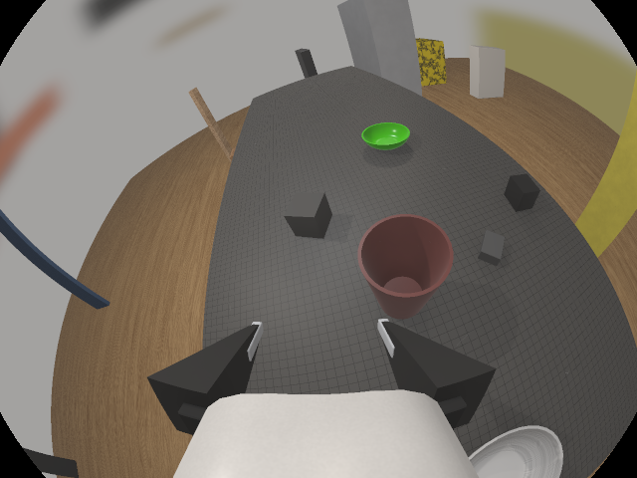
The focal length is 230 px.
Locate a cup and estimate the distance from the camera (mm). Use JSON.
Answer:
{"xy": [404, 262], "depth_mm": 234}

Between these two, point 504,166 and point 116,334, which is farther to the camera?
point 116,334

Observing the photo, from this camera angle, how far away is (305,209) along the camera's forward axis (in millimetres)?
306

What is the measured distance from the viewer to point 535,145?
114.6 centimetres

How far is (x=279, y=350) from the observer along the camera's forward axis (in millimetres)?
245

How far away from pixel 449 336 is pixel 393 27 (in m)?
1.34

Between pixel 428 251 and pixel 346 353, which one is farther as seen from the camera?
pixel 346 353

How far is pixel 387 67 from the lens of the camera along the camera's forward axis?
3.064 feet

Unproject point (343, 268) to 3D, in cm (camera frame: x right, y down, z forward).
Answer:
(3.3, 3.8, 28.9)

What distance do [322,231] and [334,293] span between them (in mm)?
94

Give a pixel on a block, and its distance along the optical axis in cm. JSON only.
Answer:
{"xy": [492, 248], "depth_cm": 22.0}

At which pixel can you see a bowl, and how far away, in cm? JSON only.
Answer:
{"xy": [385, 135], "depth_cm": 44.4}

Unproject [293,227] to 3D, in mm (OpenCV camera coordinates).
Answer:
(-37, -17, 329)

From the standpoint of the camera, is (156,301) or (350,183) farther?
(156,301)

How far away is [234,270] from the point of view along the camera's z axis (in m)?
0.34

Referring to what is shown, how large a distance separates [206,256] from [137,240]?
1.37 metres

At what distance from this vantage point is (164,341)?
3.557ft

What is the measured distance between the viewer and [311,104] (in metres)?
0.72

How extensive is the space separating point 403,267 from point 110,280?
2.85m

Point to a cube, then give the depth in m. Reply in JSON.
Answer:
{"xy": [309, 214], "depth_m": 0.298}

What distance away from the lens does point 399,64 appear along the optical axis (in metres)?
0.92
